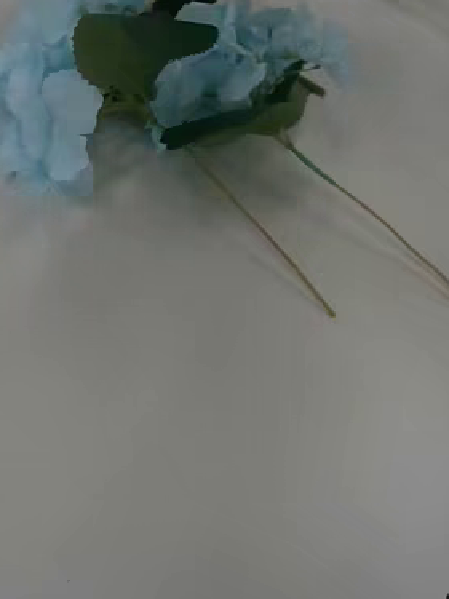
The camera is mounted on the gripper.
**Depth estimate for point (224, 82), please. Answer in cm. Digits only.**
41.8

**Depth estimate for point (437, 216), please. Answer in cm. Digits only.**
53.5

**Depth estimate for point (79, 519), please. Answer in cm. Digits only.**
30.7

